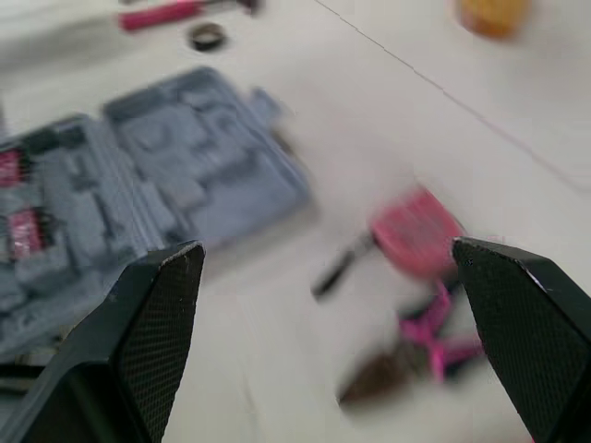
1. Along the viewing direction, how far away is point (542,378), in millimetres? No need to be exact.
66
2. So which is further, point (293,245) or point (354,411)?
point (293,245)
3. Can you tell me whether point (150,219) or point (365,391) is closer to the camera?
point (365,391)
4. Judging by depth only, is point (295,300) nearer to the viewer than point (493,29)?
yep
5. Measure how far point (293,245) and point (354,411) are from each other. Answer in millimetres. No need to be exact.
117
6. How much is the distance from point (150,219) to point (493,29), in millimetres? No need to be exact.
410
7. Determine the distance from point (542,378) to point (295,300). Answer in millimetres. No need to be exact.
188
